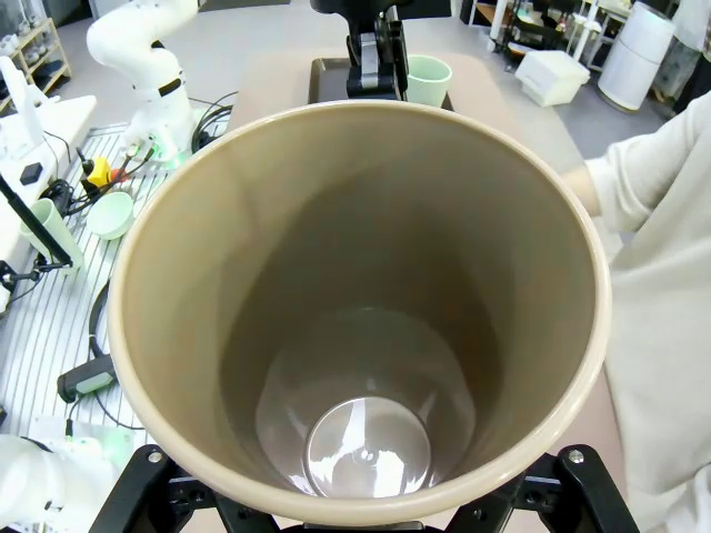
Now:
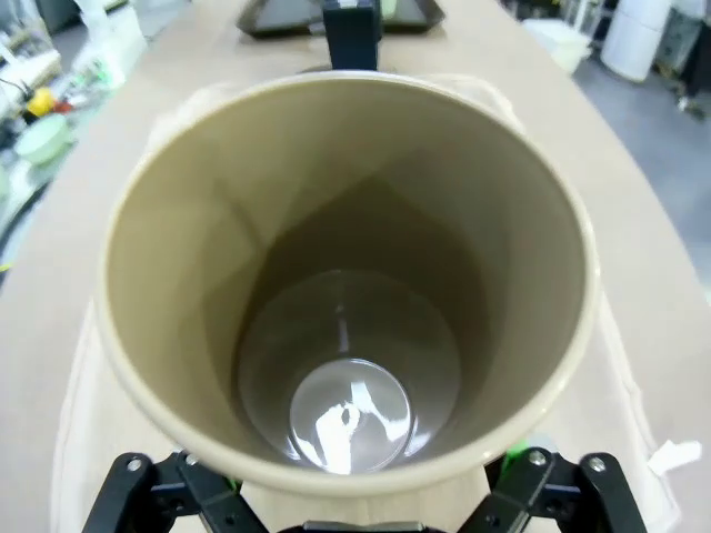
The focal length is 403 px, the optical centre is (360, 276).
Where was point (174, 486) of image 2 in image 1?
on the gripper
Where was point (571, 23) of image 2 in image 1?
[572, 52]
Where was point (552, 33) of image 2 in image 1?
[553, 66]
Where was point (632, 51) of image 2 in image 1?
[629, 82]
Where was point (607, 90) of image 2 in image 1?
[601, 119]
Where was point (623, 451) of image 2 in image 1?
hidden
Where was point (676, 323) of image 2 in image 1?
[586, 429]
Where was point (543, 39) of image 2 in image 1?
[544, 71]
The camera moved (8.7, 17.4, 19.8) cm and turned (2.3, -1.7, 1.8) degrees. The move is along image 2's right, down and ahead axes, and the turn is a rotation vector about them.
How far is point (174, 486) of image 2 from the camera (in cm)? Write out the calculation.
Match in image 1: it moves with the camera, so can't triangulate
Depth by eye ≈ 8.5 cm
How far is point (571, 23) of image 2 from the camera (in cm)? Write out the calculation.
Match in image 1: (572, 52)
Lens distortion: too large to triangulate
Depth by eye ≈ 221.7 cm
